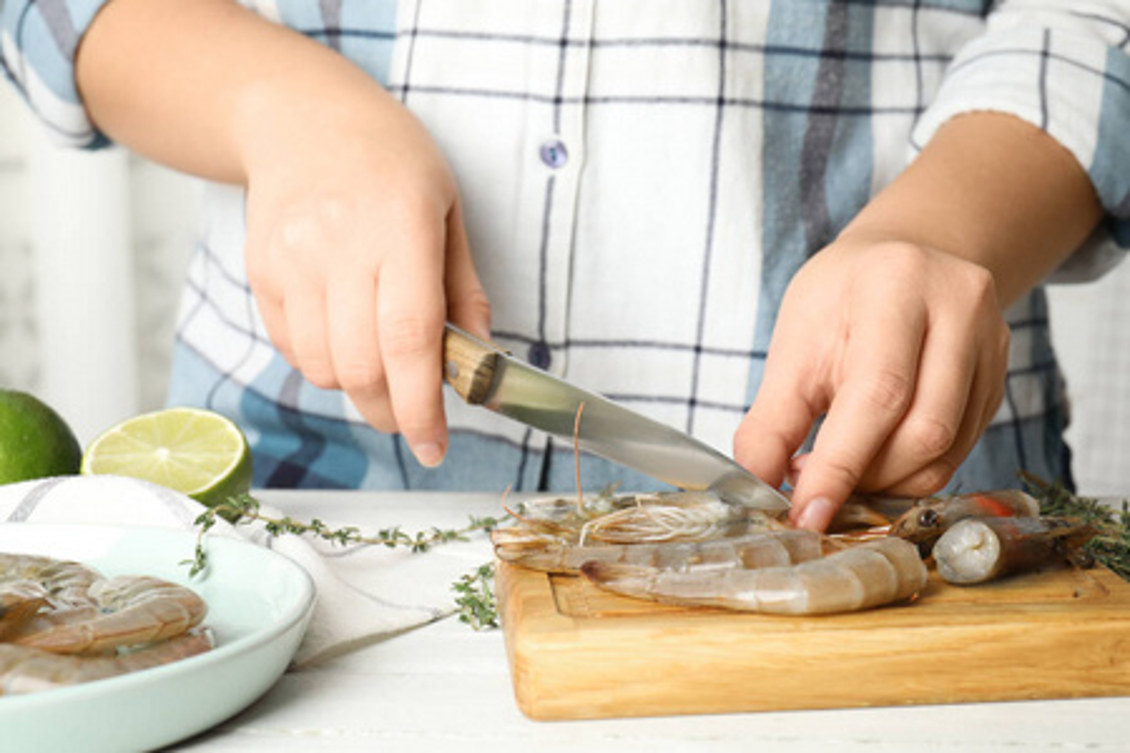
Estimate the distance between the camera and the knife. In m, please. Format: JSON
=> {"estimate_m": 0.819}
How far do you reckon the lime half at column 177, row 453 is from the raw shrimp at column 779, row 583 (m)? Format: JSON
=> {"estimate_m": 0.303}
Find the distance between point column 957, row 596 and the knife at column 596, row 422. In m, please. Format: JSON
=> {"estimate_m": 0.165}
the raw shrimp at column 779, row 583 or point column 76, row 64 nearer to camera
Format: JSON
=> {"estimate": "raw shrimp at column 779, row 583"}
How much more distant than point column 957, row 596 is point column 895, row 66 (m)? Format: JSON
=> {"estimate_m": 0.266}
I'd like the distance from the camera to the lime half at column 177, row 453. In m, please. Format: JSON
=> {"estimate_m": 0.887}
Checking: how far is point column 1070, row 79 from my camera right now (m)? Format: JSON
=> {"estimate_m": 0.919}
Estimate the distance that separates point column 1070, row 79 and point column 76, row 64. In m, please. Format: JSON
=> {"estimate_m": 0.443}
